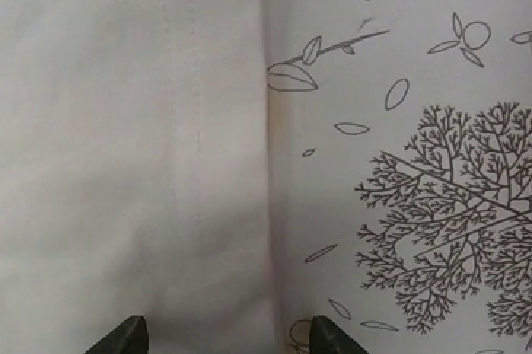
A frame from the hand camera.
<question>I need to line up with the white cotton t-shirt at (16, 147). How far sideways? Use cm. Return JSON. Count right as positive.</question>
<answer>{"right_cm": -5}</answer>
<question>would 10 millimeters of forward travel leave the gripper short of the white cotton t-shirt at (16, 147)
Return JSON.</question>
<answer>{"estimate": true}</answer>
